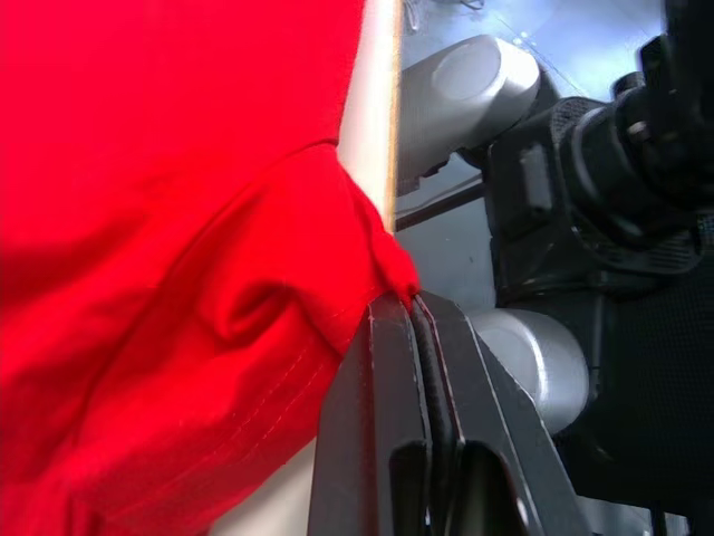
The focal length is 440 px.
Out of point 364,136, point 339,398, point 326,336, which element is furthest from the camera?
point 364,136

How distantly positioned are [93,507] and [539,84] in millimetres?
388

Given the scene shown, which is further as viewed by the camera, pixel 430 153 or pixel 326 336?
pixel 430 153

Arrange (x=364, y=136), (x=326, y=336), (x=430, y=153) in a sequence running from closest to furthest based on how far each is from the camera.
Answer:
(x=326, y=336)
(x=364, y=136)
(x=430, y=153)

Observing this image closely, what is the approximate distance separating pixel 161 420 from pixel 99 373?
0.068ft

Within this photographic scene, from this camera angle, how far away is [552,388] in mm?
279

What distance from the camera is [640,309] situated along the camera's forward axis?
1.030 feet

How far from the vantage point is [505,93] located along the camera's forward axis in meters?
0.336

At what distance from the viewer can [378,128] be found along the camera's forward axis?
0.531 ft

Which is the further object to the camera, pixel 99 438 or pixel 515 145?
pixel 515 145

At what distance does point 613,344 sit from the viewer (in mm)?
311

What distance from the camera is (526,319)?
0.300m

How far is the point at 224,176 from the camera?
4.38 inches

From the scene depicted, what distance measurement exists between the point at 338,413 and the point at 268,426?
0.150 feet

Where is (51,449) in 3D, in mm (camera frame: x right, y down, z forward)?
(-74, 45, 106)

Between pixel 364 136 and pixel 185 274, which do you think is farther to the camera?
pixel 364 136

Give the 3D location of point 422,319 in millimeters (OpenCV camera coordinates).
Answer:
(12, 9, 78)

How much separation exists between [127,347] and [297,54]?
0.096m

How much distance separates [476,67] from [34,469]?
14.28 inches

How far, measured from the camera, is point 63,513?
103 mm

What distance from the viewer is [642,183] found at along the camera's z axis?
0.865ft

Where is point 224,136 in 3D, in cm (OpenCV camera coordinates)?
(-3.5, -3.5, 11.7)

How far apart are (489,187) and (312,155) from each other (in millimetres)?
290
